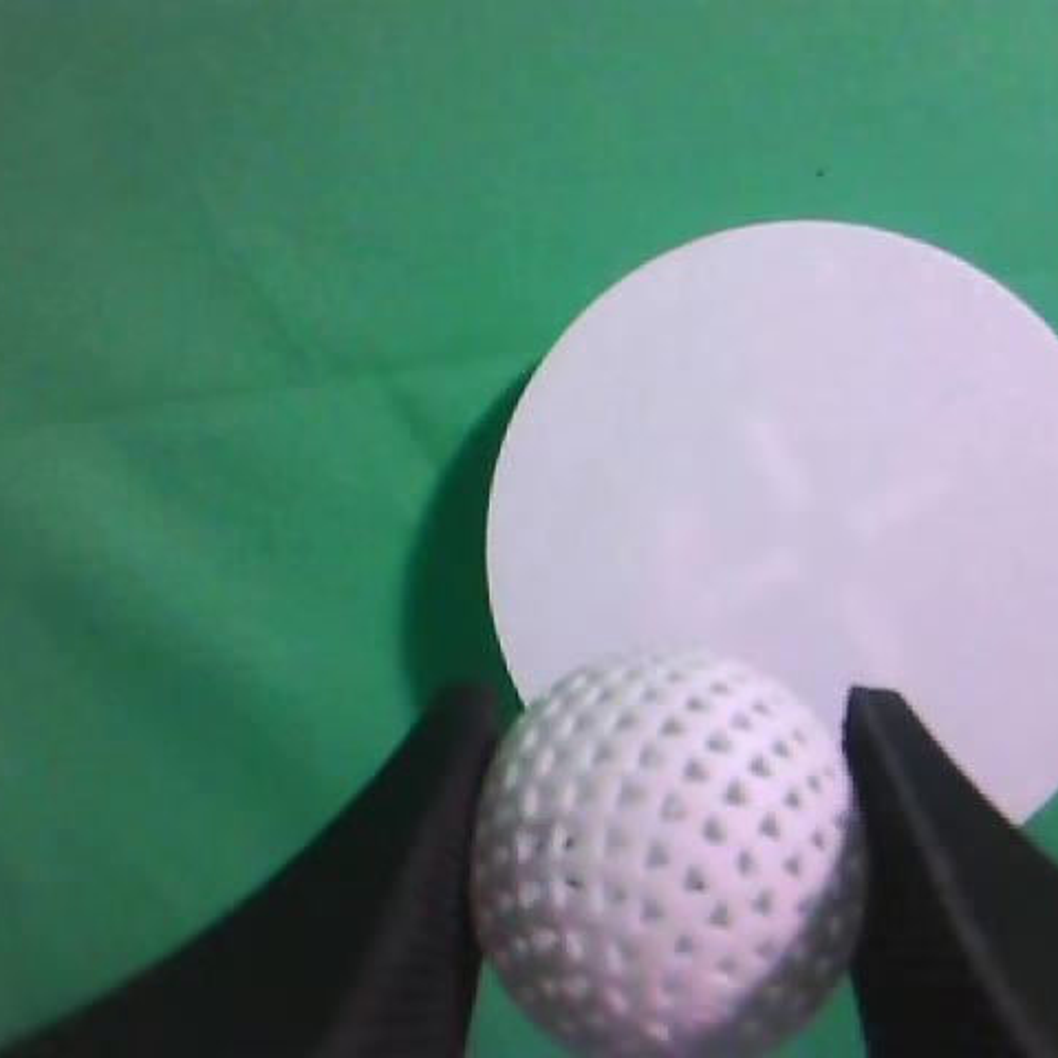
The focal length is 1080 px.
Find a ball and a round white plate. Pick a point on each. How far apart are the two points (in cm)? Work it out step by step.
Ball: pixel (668, 869), depth ≈ 8.6 cm
Round white plate: pixel (805, 452), depth ≈ 19.5 cm
Gap in the image plane ≈ 4.5 cm
Depth gap = 19.5 - 8.6 = 10.9 cm
Straight-line distance = sqrt(gap in the image plane^2 + depth gap^2) = sqrt(4.5^2 + 10.9^2) = 11.8 cm
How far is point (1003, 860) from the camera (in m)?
0.085
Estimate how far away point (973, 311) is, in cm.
19.9
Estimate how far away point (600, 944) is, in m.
0.085
